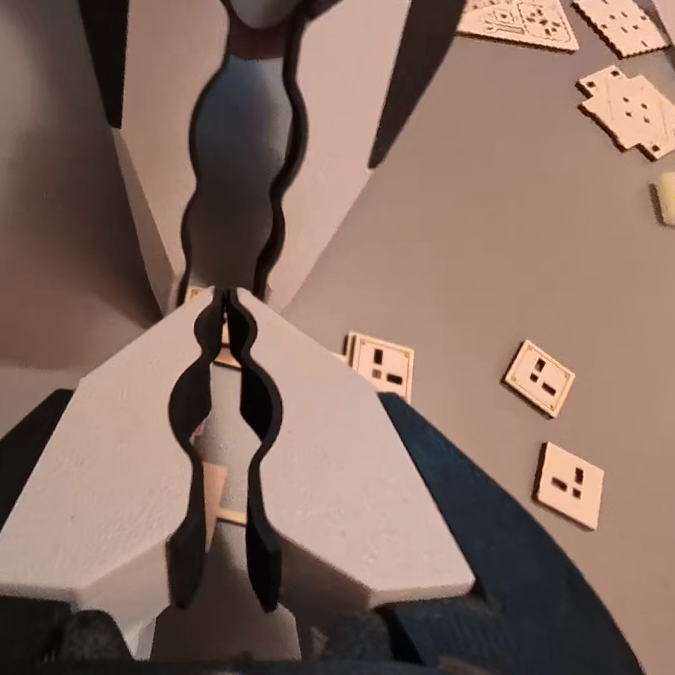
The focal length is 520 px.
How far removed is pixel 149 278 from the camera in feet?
0.520

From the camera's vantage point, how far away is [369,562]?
68mm

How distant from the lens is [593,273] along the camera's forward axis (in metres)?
0.259

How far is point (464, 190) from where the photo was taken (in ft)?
0.827

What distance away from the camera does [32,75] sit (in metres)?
0.190

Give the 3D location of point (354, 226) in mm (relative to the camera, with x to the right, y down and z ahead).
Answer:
(3, -45, 220)

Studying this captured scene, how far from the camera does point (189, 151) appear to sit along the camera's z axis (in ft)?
0.451

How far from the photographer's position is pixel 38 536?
0.202ft

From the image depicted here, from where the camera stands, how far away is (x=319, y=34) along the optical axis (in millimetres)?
134

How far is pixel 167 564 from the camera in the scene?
67 millimetres
